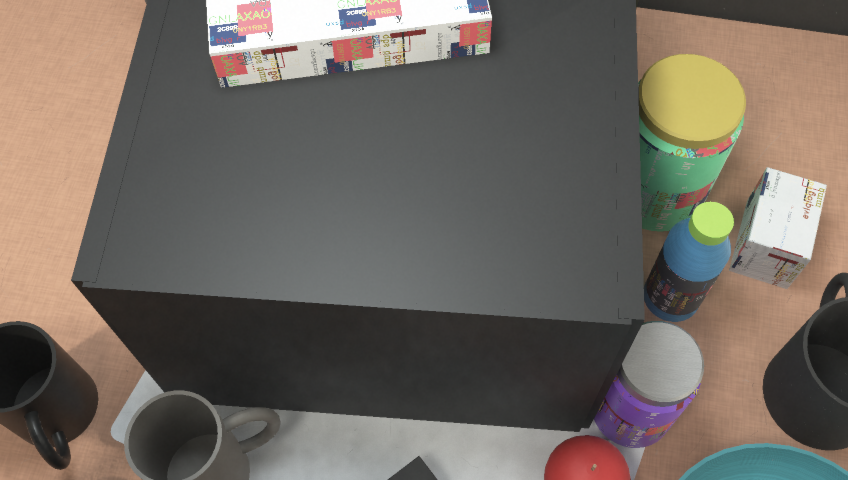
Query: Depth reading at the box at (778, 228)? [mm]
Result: 781 mm
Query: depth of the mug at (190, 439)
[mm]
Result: 763 mm
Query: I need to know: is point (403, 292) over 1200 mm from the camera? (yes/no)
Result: No
